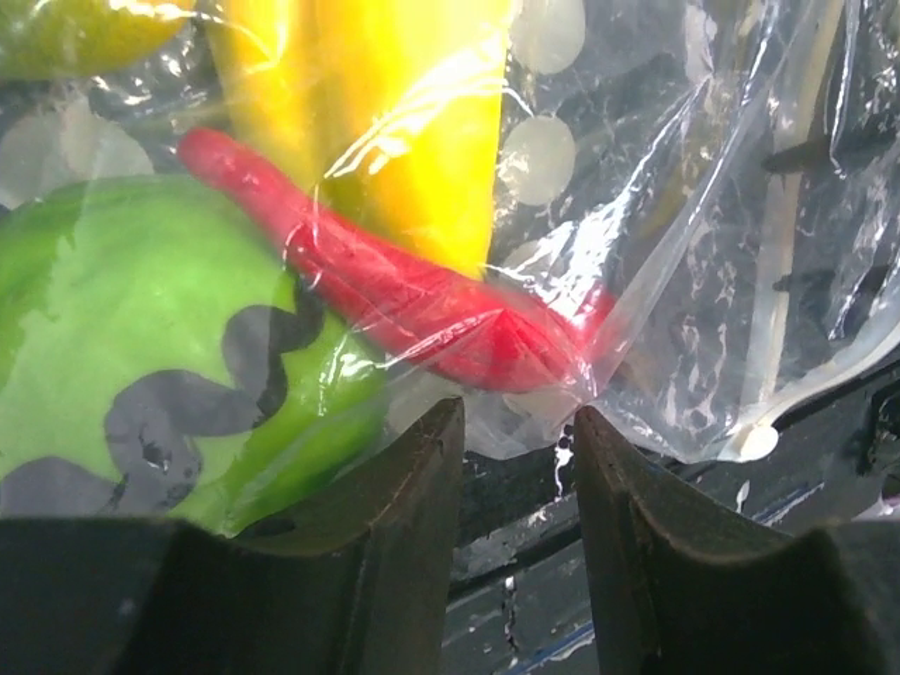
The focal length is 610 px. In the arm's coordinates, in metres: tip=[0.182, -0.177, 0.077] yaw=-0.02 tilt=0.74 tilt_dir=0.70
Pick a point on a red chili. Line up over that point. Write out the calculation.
Red chili: at (471, 329)
Spot straight below the gripper: (504, 407)
Error right in the image ≈ -0.009 m
Error up in the image ≈ 0.024 m
Image right, in the arm's axes = (cos(yaw), sin(yaw)) = (cos(-0.02), sin(-0.02)) = (1.000, -0.020)
Image up, in the arm's axes = (-sin(yaw), cos(yaw)) = (0.020, 1.000)
Move = error right · image right + error up · image up = -0.009 · (1.000, -0.020) + 0.024 · (0.020, 1.000) = (-0.009, 0.024) m
Target = tip + move = (0.182, -0.177) + (-0.009, 0.024) = (0.173, -0.153) m
Length of the move = √((-0.009)² + 0.024²) = 0.026 m
Lined up to begin with (within 0.02 m)? 0.026 ≥ 0.02, so no
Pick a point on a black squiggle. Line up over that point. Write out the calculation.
Black squiggle: at (177, 407)
Spot straight below the gripper: (504, 407)
Error right in the image ≈ -0.069 m
Error up in the image ≈ 0.020 m
Image right, in the arm's axes = (cos(yaw), sin(yaw)) = (cos(-0.02), sin(-0.02)) = (1.000, -0.020)
Image up, in the arm's axes = (-sin(yaw), cos(yaw)) = (0.020, 1.000)
Move = error right · image right + error up · image up = -0.069 · (1.000, -0.020) + 0.020 · (0.020, 1.000) = (-0.069, 0.021) m
Target = tip + move = (0.182, -0.177) + (-0.069, 0.021) = (0.113, -0.156) m
Length of the move = √((-0.069)² + 0.021²) = 0.072 m
Lined up to begin with (within 0.02 m)? 0.072 ≥ 0.02, so no
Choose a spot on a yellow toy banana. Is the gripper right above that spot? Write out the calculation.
Yellow toy banana: at (363, 80)
Spot straight below the gripper: (504, 407)
Error right in the image ≈ -0.027 m
Error up in the image ≈ 0.075 m
Image right, in the arm's axes = (cos(yaw), sin(yaw)) = (cos(-0.02), sin(-0.02)) = (1.000, -0.020)
Image up, in the arm's axes = (-sin(yaw), cos(yaw)) = (0.020, 1.000)
Move = error right · image right + error up · image up = -0.027 · (1.000, -0.020) + 0.075 · (0.020, 1.000) = (-0.025, 0.076) m
Target = tip + move = (0.182, -0.177) + (-0.025, 0.076) = (0.157, -0.101) m
Length of the move = √((-0.025)² + 0.076²) = 0.080 m
Lined up (within 0.02 m)? 0.080 ≥ 0.02, so no
